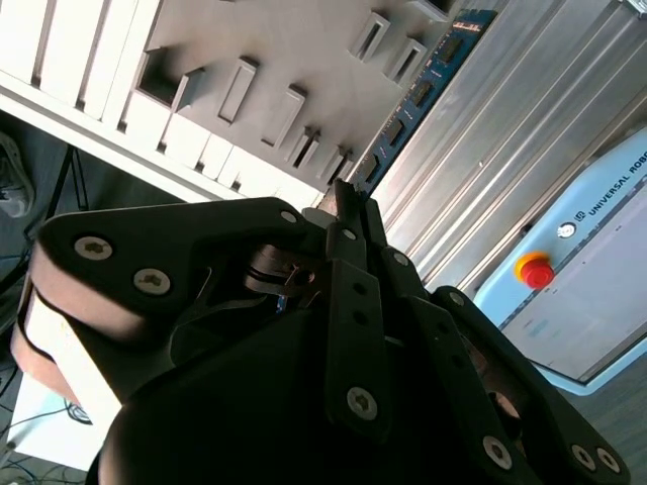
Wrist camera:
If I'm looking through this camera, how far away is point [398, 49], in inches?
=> Approximately 13.1 in.
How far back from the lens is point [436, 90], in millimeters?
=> Roughly 147 mm from the viewpoint.
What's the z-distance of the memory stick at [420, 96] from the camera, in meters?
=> 0.154 m or so.
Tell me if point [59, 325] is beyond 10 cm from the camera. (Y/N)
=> N
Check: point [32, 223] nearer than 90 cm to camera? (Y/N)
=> N
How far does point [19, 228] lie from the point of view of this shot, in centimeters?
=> 134.8 cm from the camera.
